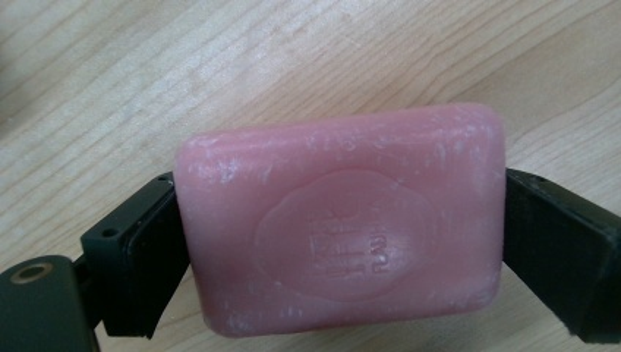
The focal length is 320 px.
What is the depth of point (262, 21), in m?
0.09
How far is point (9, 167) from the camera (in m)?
0.10
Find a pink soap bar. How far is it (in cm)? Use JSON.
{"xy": [343, 209], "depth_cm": 6.3}
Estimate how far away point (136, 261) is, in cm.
6.2
